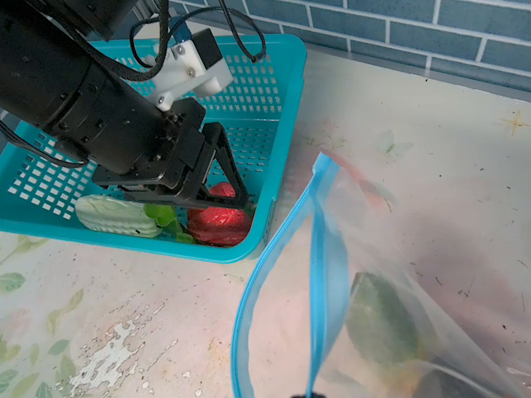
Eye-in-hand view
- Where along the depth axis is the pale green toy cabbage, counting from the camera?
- 0.386 m.
